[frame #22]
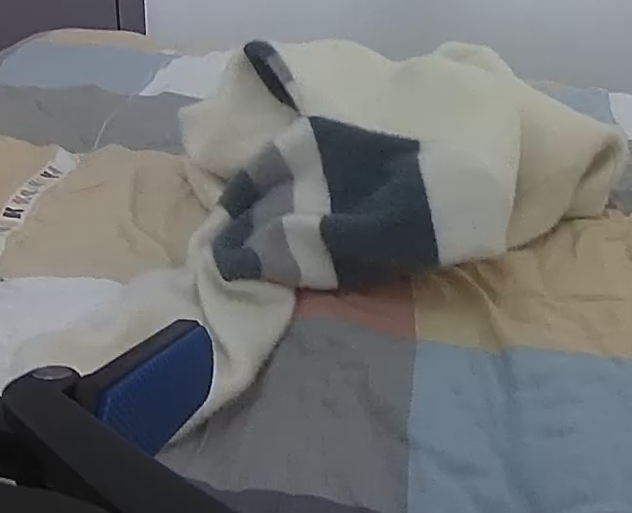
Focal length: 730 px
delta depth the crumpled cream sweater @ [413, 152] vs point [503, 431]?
Roughly 12.2 cm
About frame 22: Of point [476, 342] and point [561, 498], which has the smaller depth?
Point [561, 498]
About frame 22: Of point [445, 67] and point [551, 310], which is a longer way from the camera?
Point [445, 67]
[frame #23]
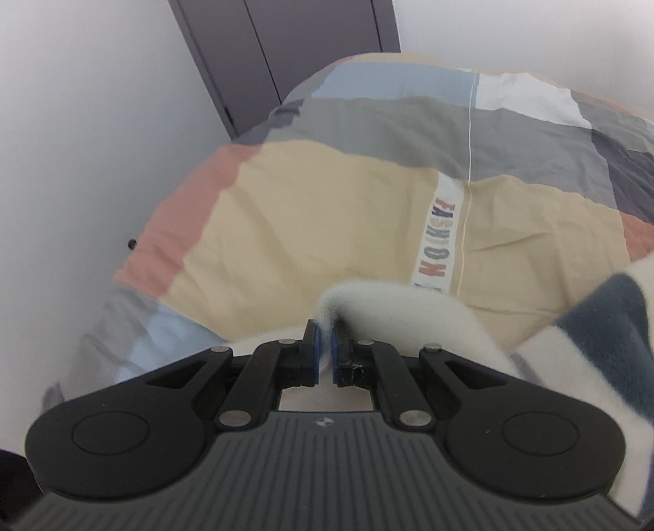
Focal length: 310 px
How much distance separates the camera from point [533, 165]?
Roughly 28.6 cm
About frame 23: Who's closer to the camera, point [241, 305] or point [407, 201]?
Point [241, 305]
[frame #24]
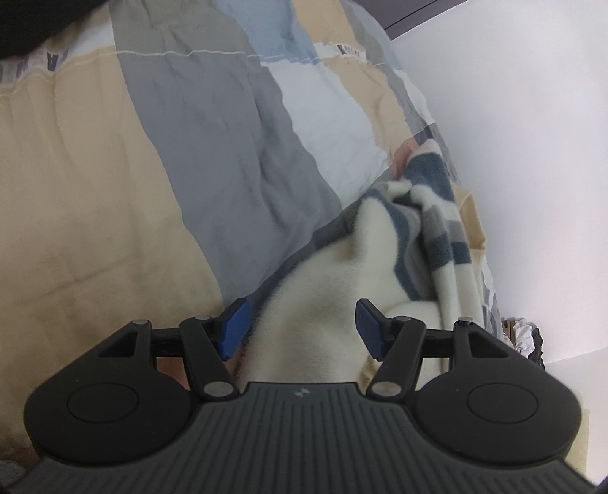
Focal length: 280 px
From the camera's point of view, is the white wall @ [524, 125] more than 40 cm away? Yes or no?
Yes
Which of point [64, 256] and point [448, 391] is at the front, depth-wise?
Point [448, 391]
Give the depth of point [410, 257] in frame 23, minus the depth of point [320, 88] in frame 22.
-43.1 cm
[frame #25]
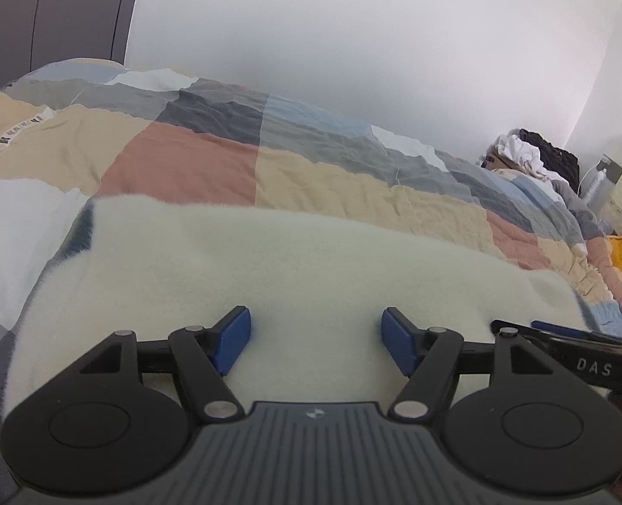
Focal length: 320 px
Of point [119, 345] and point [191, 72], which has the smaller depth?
Point [119, 345]
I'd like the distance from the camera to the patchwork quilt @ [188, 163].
Roughly 38.1 cm
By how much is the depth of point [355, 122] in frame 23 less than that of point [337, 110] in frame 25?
82.1 cm
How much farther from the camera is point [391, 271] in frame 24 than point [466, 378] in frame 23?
22.3 cm
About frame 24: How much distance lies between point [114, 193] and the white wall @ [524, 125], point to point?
Roughly 143.4 cm
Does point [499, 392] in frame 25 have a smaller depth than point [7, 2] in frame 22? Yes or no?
Yes
